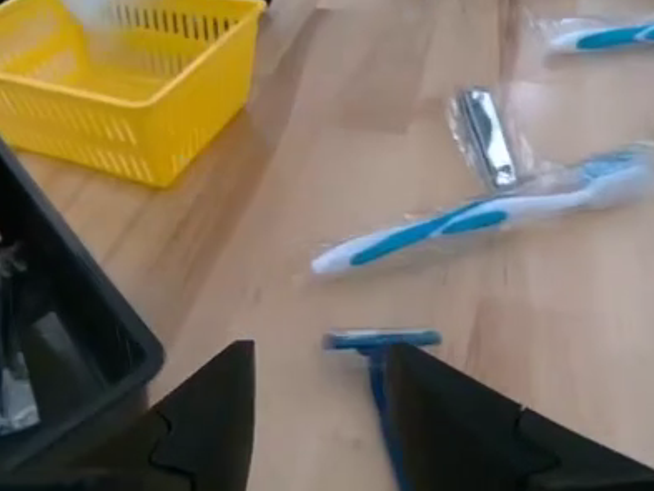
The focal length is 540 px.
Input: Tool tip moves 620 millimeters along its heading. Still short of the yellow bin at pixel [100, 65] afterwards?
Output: No
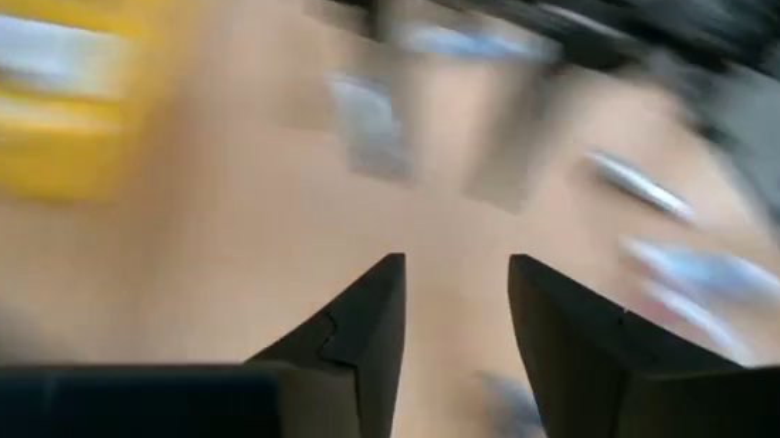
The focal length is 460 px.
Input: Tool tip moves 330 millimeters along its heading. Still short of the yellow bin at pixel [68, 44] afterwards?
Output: No
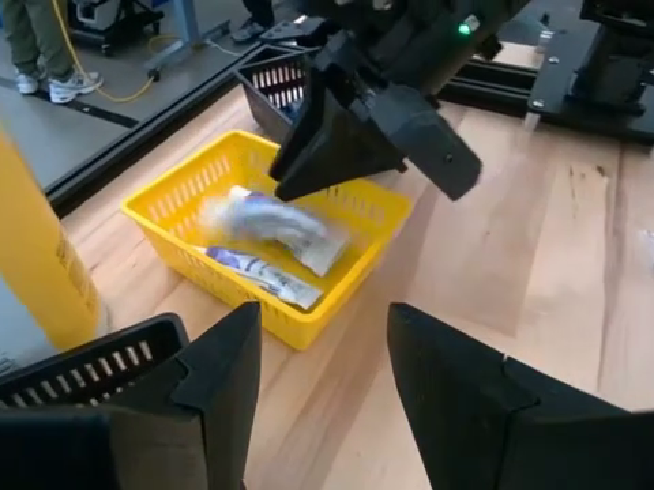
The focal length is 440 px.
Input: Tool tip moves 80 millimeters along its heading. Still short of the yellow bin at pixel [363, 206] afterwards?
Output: Yes
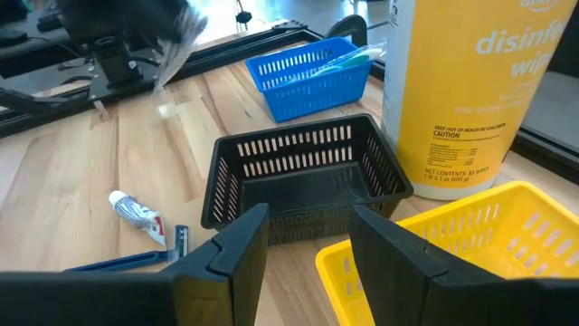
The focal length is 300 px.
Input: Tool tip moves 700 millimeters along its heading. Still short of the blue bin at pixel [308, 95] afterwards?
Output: No
